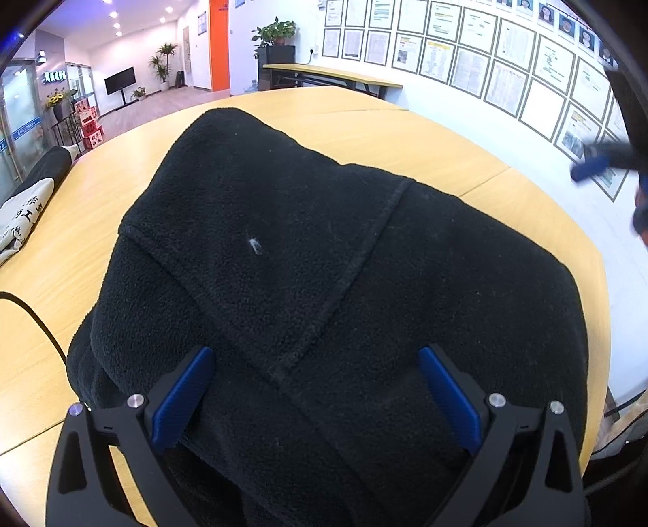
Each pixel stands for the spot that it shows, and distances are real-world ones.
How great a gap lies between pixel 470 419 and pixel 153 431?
3.86 inches

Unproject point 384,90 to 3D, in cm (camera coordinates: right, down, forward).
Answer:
(50.0, -133.6, 138.5)

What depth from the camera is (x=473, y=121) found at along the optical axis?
3.543 ft

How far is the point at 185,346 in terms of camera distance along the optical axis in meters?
0.107

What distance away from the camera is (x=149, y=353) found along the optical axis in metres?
0.100

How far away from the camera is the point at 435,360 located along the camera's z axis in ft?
0.296

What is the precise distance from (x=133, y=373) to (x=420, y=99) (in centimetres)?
186.0

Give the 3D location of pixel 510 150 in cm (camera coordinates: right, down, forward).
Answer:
(117.2, -74.5, 99.6)

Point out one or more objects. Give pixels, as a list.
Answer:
- black fleece garment [324, 283]
- black cable [36, 320]
- wooden table [405, 134]

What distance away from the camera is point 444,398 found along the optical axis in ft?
0.254

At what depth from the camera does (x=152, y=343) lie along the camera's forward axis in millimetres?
102

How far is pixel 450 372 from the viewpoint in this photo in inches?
3.15

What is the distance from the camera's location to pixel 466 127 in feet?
3.713
